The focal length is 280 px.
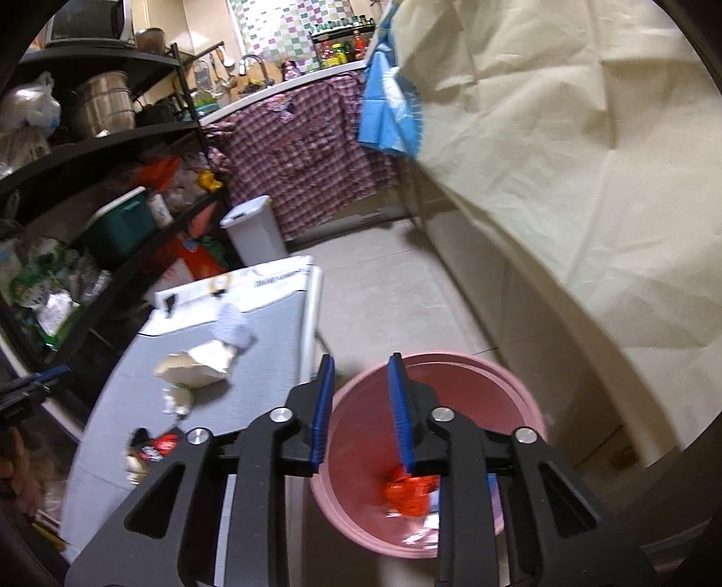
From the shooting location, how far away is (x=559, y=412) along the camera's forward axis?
28.8 centimetres

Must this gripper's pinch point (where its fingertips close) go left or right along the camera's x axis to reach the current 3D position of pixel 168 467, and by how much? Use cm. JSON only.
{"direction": "left", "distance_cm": 5.2}

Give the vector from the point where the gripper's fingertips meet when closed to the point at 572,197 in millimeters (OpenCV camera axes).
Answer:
(139, -102, 6)

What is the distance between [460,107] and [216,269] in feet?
3.589

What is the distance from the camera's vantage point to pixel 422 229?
1005 millimetres

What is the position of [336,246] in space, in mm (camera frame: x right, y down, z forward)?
(-116, -242, 1321)

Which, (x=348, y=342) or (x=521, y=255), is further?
(x=348, y=342)

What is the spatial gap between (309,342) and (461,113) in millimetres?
369

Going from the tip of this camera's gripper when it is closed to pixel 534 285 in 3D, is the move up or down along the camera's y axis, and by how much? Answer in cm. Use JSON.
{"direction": "up", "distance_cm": 4.7}

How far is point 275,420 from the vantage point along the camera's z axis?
7.4 cm

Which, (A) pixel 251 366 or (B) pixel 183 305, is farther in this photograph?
(B) pixel 183 305

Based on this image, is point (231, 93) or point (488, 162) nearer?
point (488, 162)

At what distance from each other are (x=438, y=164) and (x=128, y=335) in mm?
932

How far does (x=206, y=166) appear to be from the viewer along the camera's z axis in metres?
1.062

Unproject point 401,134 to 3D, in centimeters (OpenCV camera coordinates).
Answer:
(9.0, -35.4, 52.8)

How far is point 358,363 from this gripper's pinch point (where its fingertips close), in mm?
625

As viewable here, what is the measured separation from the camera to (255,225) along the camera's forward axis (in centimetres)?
108.5

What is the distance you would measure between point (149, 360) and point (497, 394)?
604 mm

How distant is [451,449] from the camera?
63 mm

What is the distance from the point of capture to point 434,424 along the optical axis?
0.074 metres

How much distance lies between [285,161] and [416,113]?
0.887 metres

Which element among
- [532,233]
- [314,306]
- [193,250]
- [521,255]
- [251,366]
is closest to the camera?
[532,233]

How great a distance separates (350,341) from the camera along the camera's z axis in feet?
2.655

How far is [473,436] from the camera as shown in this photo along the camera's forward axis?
0.066 meters

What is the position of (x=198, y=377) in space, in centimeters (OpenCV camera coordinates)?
(-21.7, 10.9, 31.6)

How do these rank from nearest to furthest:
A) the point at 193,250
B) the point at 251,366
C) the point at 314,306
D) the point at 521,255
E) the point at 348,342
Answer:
the point at 521,255
the point at 251,366
the point at 314,306
the point at 348,342
the point at 193,250

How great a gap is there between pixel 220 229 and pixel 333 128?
72.3cm
